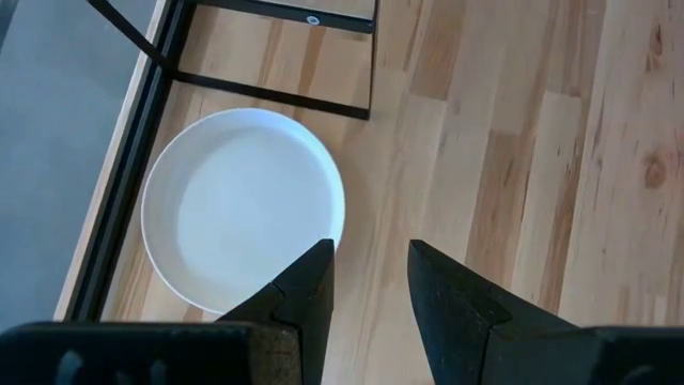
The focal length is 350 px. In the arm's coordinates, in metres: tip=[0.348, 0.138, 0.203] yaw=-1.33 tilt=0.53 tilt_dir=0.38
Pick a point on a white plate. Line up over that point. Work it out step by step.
White plate: pixel (243, 196)
Where the gripper would land: (376, 257)
Offset right in the image: about -0.127 m
Offset up in the image: about 0.059 m
Image right, in the arm's axes = (cos(yaw), sin(yaw)) = (cos(-1.33), sin(-1.33)) = (0.238, -0.971)
Image up, in the arm's axes = (-sin(yaw), cos(yaw)) = (0.971, 0.238)
Move = offset right * image right + offset up * image up = -0.127 * (0.238, -0.971) + 0.059 * (0.971, 0.238) = (0.027, 0.137) m
New position = tip + move = (0.348, 0.138) + (0.027, 0.137) = (0.375, 0.275) m
Distance to move = sqrt(0.027^2 + 0.137^2) = 0.140 m
Lined up before the move (within 0.02 m)? 0.140 >= 0.02, so no
